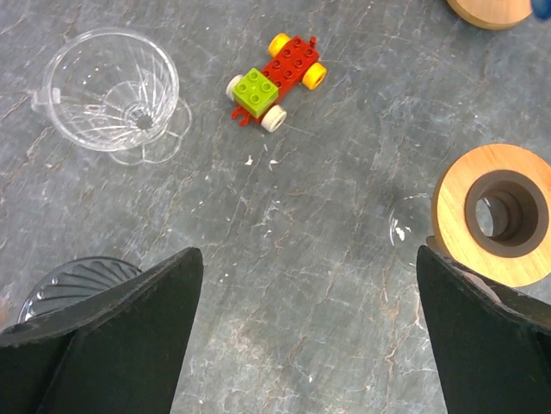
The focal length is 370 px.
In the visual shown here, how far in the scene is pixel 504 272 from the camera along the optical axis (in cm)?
23.5

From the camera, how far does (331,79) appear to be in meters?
0.406

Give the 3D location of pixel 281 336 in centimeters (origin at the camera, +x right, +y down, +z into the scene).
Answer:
(0.7, 12.8, 37.0)

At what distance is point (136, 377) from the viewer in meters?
0.097

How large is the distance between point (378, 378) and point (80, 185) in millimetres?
355

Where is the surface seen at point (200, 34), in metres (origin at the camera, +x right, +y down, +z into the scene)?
(-0.080, -0.187, 0.412)

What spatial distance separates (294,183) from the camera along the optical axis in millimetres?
391

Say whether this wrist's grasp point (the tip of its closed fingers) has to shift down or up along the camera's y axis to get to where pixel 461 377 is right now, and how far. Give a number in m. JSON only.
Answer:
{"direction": "down", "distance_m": 0.029}

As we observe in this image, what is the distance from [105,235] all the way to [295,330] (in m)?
0.210

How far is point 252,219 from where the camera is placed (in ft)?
1.266

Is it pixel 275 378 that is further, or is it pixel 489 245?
pixel 275 378

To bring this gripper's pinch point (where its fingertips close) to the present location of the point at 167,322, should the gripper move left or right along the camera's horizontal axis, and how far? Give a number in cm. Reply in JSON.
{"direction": "left", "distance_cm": 4.5}

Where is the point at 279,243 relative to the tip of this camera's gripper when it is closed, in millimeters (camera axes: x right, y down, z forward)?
(-8, 18, 234)

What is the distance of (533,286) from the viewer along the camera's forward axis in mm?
376

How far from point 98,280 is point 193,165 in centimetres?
14.1

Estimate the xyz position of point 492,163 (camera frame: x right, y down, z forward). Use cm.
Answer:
(15.1, -3.1, 24.5)

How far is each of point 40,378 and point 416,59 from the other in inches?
17.51

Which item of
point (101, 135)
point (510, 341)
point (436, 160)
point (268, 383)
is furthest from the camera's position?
point (436, 160)

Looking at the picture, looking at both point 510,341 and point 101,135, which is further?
point 101,135

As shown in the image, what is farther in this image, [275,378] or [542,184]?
[275,378]

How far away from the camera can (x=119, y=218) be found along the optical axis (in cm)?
38.6

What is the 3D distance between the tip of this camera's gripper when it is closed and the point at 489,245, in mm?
158

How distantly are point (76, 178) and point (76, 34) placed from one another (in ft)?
0.511

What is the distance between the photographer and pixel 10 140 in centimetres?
39.6

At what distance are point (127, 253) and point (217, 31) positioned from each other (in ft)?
0.827

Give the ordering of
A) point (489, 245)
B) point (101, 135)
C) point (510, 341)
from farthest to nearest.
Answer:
point (101, 135) > point (489, 245) > point (510, 341)

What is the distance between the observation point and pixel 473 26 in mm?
416
